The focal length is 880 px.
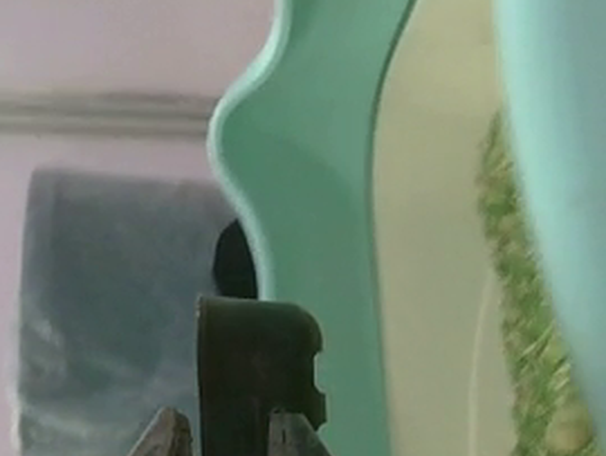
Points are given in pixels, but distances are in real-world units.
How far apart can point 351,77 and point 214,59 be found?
50.3cm

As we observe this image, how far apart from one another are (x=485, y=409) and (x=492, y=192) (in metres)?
0.11

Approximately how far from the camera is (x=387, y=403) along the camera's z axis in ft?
1.44

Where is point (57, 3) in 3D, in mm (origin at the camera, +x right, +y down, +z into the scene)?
(-225, -204, 812)

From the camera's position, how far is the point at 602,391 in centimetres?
14.3

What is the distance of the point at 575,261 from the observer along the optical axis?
149 mm

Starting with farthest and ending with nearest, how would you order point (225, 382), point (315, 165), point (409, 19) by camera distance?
point (315, 165), point (409, 19), point (225, 382)

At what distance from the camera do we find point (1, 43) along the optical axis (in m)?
0.86

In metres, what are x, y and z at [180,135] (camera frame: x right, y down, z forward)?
(-0.138, -0.102, 0.994)

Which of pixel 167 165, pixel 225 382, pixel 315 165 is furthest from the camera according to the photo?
pixel 167 165

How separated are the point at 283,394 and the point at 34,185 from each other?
1.133ft

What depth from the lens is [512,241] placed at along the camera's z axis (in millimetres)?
453

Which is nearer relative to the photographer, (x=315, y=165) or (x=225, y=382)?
(x=225, y=382)

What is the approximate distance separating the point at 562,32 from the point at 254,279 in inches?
12.87

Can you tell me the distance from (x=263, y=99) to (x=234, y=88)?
1.5 cm

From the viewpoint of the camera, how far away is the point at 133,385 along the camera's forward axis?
0.43 meters

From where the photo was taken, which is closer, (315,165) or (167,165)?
(315,165)

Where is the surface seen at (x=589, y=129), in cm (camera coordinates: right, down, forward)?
(4.8, -1.6, 15.2)

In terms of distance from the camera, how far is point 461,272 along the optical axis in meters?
0.47

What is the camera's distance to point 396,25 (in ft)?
1.39

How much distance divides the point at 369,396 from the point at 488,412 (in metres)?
0.06

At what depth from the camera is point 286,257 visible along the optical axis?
1.400 ft

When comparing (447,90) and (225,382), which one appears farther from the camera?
(447,90)
